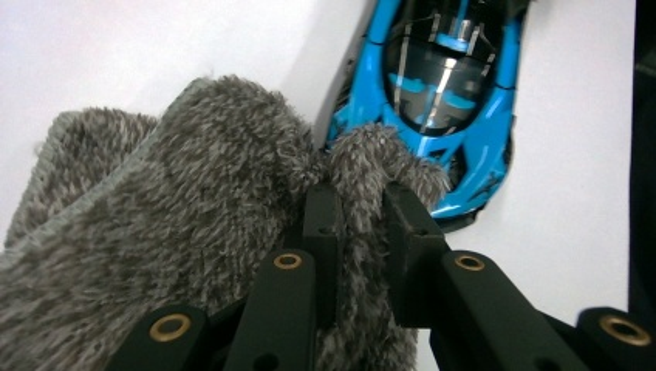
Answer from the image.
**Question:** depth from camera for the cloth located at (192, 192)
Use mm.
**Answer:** 100

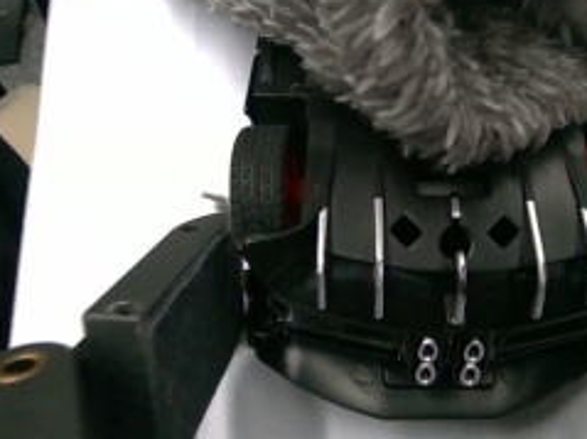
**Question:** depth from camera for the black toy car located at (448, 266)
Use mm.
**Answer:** 69

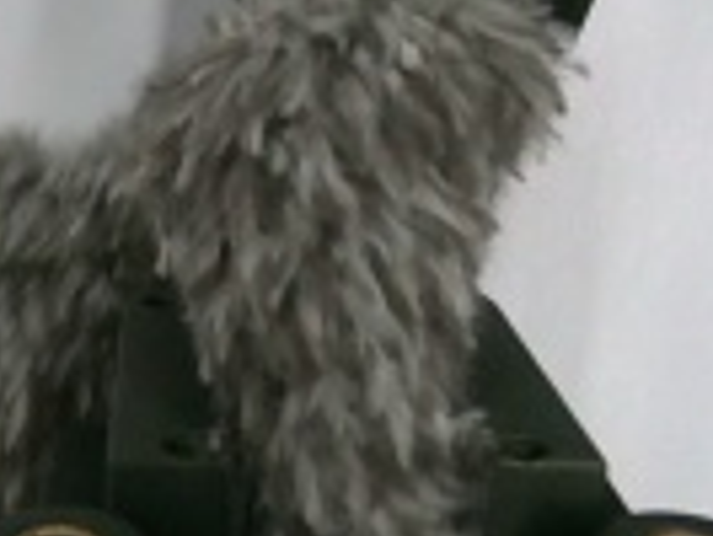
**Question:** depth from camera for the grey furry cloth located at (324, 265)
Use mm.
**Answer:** 85

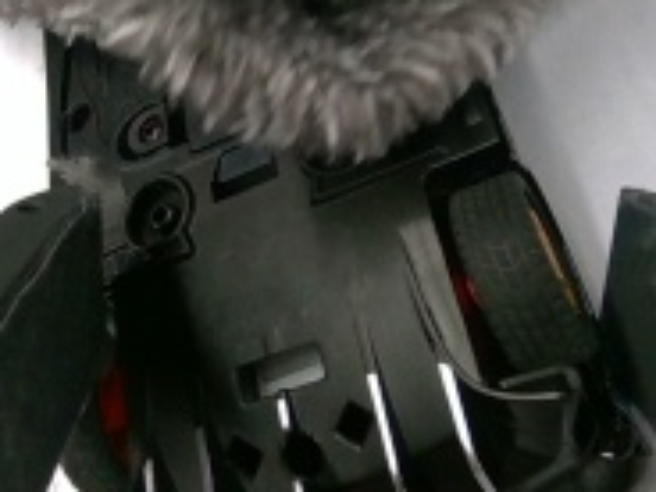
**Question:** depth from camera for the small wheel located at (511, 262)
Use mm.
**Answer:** 88

